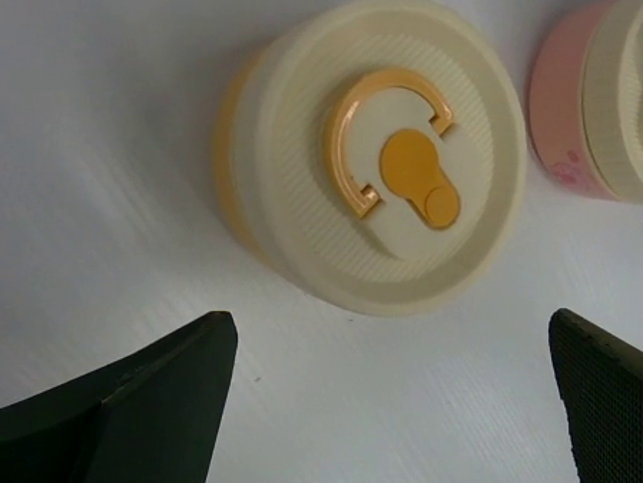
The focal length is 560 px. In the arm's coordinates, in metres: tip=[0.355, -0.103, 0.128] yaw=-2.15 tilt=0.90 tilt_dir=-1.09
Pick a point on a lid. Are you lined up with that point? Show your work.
Lid: pixel (381, 165)
Where the gripper would land if it went straight down: (309, 293)
Gap right in the image ≈ 0.026 m
Gap up in the image ≈ 0.044 m
Image right, in the arm's axes = (cos(yaw), sin(yaw)) = (cos(-2.15), sin(-2.15)) = (-0.547, -0.837)
Image up, in the arm's axes = (-sin(yaw), cos(yaw)) = (0.837, -0.547)
Move = gap right × image right + gap up × image up = 0.026 × (-0.547, -0.837) + 0.044 × (0.837, -0.547) = (0.023, -0.046) m
New position = tip + move = (0.355, -0.103) + (0.023, -0.046) = (0.378, -0.149) m
Length of the move = √(0.023² + (-0.046)²) = 0.051 m
Lined up (within 0.02 m)? 0.051 ≥ 0.02, so no
